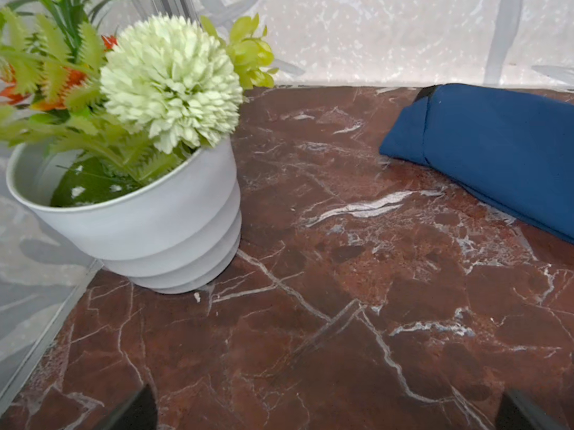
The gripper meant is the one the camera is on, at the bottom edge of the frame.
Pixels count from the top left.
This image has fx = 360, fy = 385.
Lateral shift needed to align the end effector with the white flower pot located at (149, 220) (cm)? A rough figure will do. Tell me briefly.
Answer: From here, 10 centimeters to the left.
